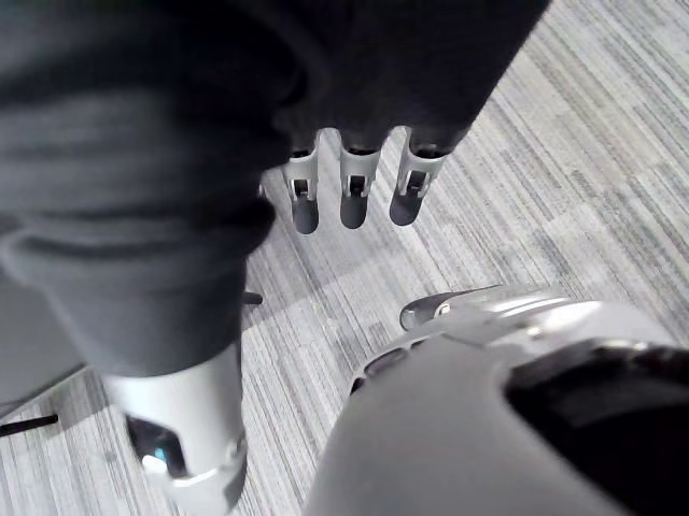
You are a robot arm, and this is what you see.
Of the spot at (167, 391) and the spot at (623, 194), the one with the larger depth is the spot at (623, 194).
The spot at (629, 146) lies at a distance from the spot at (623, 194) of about 3 inches.
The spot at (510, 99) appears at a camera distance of 23 inches.
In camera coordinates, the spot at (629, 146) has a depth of 21 inches.
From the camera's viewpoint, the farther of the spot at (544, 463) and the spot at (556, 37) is the spot at (556, 37).
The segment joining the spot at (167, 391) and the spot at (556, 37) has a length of 32 inches.
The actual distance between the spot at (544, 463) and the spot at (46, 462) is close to 44 inches.
